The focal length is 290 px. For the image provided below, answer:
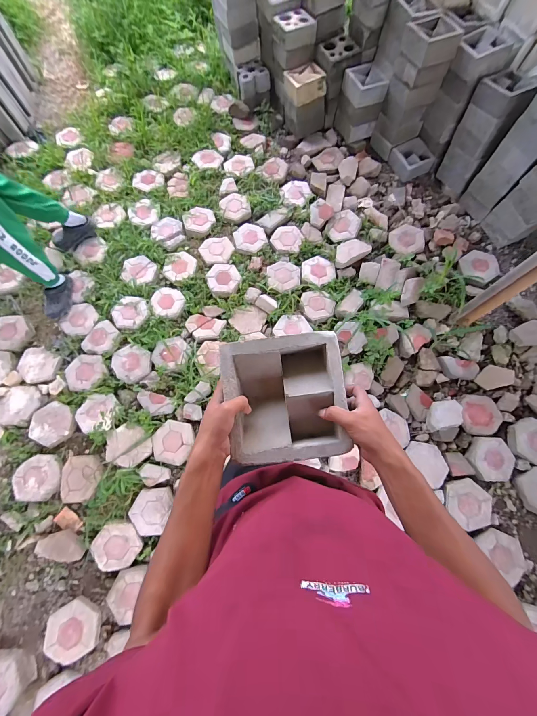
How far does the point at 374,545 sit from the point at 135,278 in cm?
182.1

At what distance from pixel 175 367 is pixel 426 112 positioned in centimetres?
209.2

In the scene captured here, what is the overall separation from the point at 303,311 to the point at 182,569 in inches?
55.98

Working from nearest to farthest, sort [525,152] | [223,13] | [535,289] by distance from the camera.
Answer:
[525,152]
[535,289]
[223,13]

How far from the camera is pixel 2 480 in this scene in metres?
1.343

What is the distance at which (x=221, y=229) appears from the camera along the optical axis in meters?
1.862

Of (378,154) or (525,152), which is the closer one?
(525,152)

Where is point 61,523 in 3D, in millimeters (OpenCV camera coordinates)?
(-946, 757, 1327)

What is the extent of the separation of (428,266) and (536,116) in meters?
0.725

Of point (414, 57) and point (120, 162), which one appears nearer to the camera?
point (414, 57)

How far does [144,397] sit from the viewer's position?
1495mm

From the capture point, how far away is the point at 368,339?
1.492 meters

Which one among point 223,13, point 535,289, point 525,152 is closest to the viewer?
point 525,152

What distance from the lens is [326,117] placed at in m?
1.943

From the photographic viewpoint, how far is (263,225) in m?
1.849

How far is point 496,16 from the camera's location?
143.8cm

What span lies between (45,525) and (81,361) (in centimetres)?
78.4

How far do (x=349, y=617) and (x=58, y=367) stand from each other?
1.804m

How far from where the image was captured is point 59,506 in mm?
1325

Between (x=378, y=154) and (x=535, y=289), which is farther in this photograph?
(x=378, y=154)

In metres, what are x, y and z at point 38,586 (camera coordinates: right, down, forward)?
(-1.008, 1.005, 1.273)

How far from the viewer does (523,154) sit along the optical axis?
1.394m

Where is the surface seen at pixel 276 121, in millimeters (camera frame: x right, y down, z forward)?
(60, -1703, 2088)
